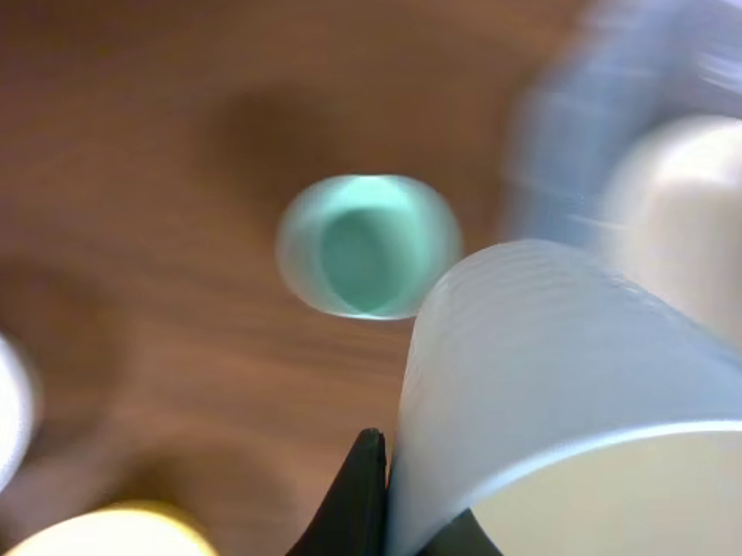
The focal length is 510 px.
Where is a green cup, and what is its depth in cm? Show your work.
Location: (368, 245)
Edge pixels: (277, 247), (459, 247)
Size in the image = 459 - 277 = 182 px
Physical size ~ 13.1 cm
Depth = focal length * physical size / size in the image = 510 * 13.1 / 182 = 36.7 cm
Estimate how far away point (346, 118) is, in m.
0.366
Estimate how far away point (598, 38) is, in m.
0.431
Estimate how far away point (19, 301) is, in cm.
30.2
